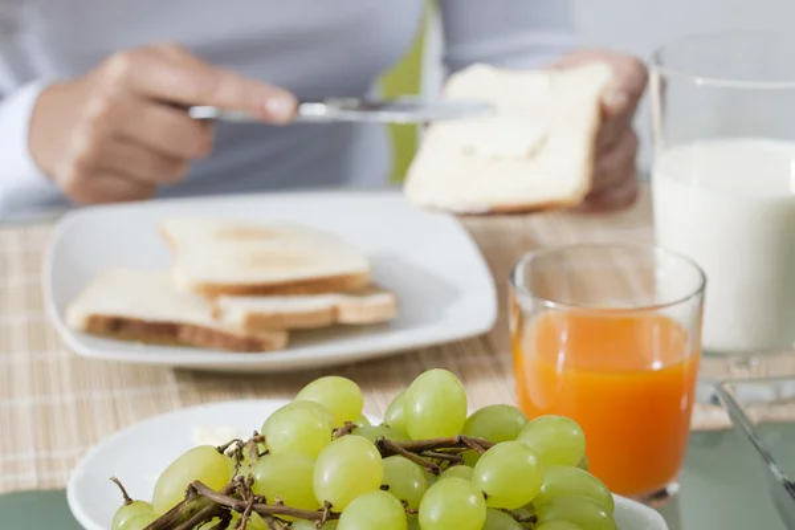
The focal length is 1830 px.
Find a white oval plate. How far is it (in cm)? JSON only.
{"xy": [345, 215], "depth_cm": 104.2}
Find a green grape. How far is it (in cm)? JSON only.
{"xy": [347, 471], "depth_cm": 60.2}
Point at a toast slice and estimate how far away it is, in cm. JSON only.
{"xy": [159, 314], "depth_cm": 88.3}
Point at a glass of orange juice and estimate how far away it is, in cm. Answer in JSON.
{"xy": [611, 355], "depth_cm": 76.3}
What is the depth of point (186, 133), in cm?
111.4
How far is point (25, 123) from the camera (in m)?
1.21
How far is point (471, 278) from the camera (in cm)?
94.3
